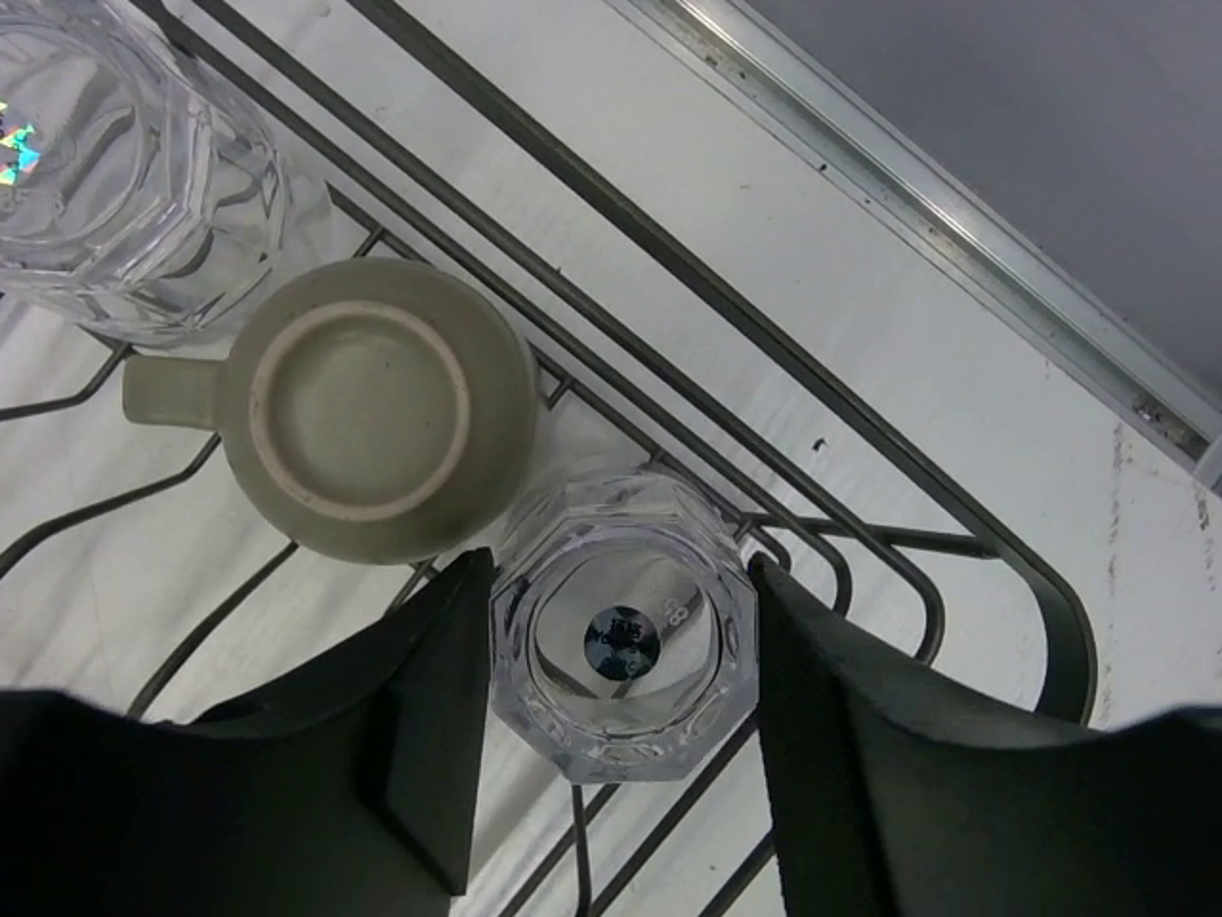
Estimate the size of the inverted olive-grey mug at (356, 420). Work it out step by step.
Real size ≈ 6.0 cm
Endpoints: (238, 479), (522, 340)
Apparent size = sqrt((522 - 238)^2 + (479 - 340)^2) = 316 px
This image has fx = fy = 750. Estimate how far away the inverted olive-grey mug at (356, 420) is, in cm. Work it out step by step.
Depth = focal length * real size / apparent size = 750 * 6.0 / 316 = 14.2 cm
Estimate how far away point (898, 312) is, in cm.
22.4
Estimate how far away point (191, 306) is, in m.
0.143
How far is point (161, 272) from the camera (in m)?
0.132
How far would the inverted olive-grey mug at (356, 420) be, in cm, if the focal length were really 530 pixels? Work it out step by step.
Depth = focal length * real size / apparent size = 530 * 6.0 / 316 = 10.1 cm
